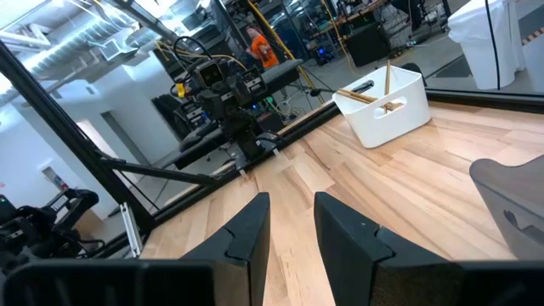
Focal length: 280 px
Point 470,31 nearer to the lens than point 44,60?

Yes.

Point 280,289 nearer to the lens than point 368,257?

No.

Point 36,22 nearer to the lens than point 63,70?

Yes.

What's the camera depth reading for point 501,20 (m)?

1.70

